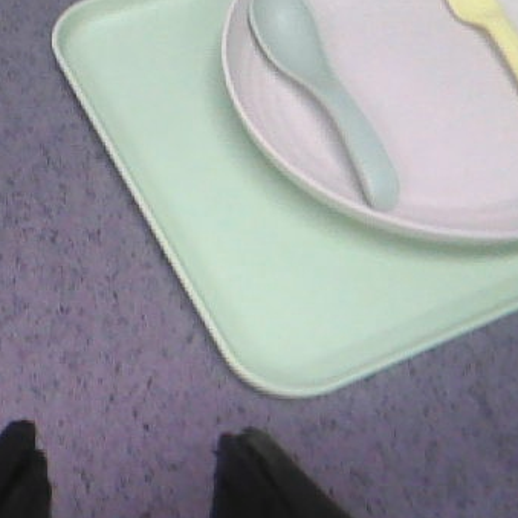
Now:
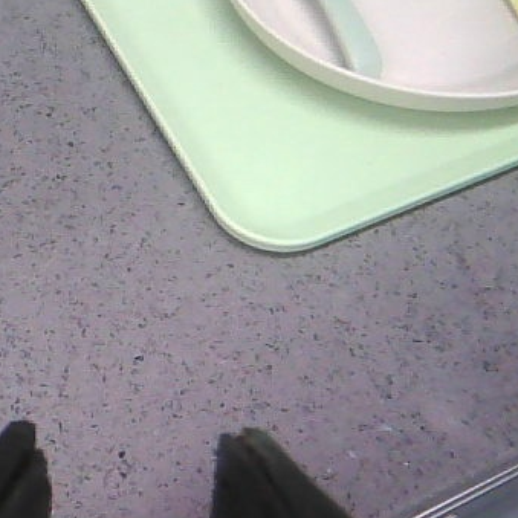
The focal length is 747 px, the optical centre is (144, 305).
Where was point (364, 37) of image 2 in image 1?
[378, 156]
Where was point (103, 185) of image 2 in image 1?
[110, 319]
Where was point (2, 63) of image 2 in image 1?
[6, 181]
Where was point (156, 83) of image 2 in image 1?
[164, 203]
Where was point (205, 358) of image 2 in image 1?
out of view
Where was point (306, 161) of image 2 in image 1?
[319, 290]
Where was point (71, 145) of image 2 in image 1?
[77, 274]
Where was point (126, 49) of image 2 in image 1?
[133, 165]
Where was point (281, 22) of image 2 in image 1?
[293, 135]
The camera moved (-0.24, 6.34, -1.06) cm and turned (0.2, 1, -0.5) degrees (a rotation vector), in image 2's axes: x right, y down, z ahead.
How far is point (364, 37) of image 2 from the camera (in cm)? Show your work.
Match in image 1: (378, 156)
Lens distortion: small
Corrected for the turn = (378, 156) rotated by (-0.2, -1, 0.5) degrees = (365, 161)
Disparity in y = 161 - 37 = 124 px
Pixels from centre = 161 - 305 = -144 px
Depth = (focal length * move down - pixels from centre * move ahead) / disparity = (747 * 6.34 - (-144) * (-1.06)) / 124 = (4735.98 - 152.64) / 124 = 4583.34 / 124 = 37.0 cm
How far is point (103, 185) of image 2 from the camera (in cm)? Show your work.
Match in image 1: (110, 319)
Lens distortion: small
Corrected for the turn = (110, 319) rotated by (-0.2, -1, 0.5) degrees = (97, 321)
Disparity in y = 321 - 185 = 136 px
Pixels from centre = 321 - 305 = 16 px
Depth = (focal length * move down - pixels from centre * move ahead) / disparity = (747 * 6.34 - 16 * (-1.06)) / 136 = (4735.98 - (-16.96)) / 136 = 4752.94 / 136 = 34.9 cm
